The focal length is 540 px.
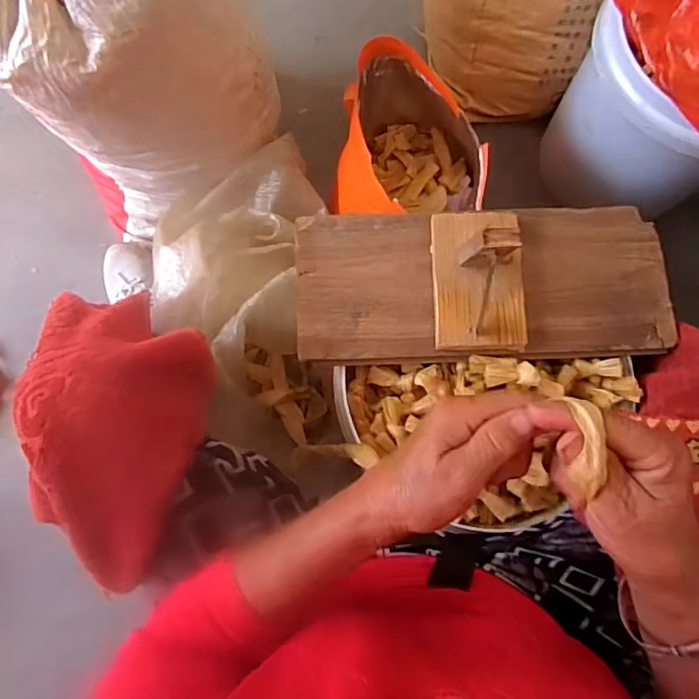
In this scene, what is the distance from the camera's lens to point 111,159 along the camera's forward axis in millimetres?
704

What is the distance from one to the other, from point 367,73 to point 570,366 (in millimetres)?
473

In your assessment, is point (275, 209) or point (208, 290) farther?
point (275, 209)

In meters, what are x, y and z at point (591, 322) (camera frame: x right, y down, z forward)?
(0.253, -0.030, 0.574)

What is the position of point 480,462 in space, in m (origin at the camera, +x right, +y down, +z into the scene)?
(0.075, 0.063, 0.320)

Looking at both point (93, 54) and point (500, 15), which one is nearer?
point (93, 54)

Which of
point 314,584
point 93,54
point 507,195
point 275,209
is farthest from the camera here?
point 507,195

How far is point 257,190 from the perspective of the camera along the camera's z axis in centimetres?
76.5

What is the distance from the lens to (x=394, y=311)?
570 millimetres

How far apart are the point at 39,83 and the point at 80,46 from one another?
0.063m

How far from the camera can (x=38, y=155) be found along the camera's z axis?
36.90 inches

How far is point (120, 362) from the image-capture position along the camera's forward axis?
45.1cm

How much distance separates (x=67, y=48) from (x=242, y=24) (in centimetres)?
21.2

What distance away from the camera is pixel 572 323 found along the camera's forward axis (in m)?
0.576

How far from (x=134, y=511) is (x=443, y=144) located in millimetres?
663

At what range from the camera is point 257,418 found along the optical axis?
69.5 centimetres

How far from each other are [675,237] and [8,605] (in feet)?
4.032

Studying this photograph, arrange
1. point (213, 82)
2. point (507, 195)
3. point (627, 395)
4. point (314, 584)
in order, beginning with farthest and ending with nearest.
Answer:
point (507, 195) → point (213, 82) → point (627, 395) → point (314, 584)

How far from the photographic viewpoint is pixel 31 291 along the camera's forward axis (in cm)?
92.4

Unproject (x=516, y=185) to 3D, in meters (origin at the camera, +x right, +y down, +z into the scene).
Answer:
(0.311, -0.308, 0.992)

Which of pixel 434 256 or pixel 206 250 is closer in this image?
pixel 434 256

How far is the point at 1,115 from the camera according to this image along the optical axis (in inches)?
37.32

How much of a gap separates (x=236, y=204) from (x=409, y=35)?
504mm
